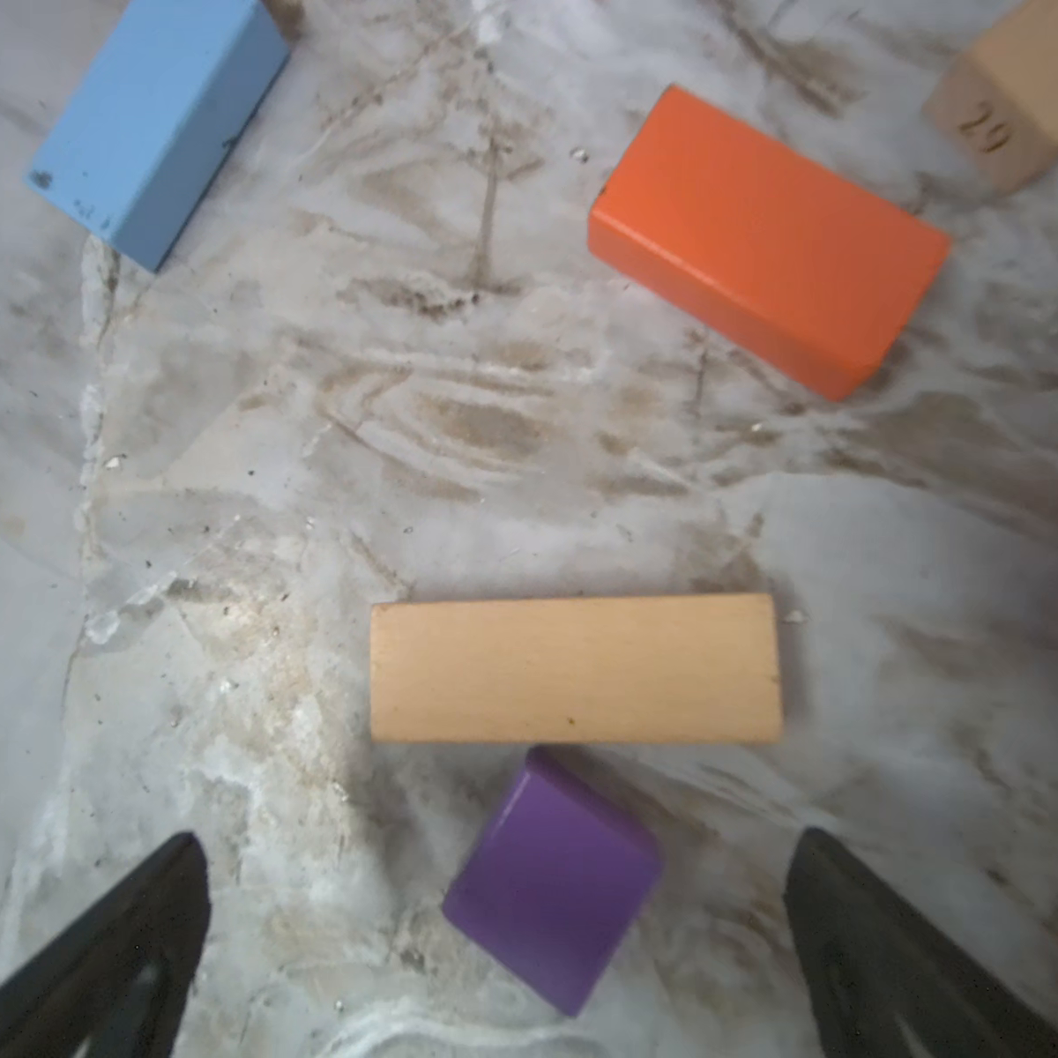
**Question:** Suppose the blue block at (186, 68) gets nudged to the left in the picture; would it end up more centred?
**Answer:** No.

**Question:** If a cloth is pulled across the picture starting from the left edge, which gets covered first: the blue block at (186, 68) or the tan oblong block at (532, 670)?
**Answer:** The blue block.

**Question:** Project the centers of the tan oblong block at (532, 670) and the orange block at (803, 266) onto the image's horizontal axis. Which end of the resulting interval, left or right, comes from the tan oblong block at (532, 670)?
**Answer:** Left.

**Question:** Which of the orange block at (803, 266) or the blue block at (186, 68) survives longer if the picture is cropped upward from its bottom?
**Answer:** The blue block.

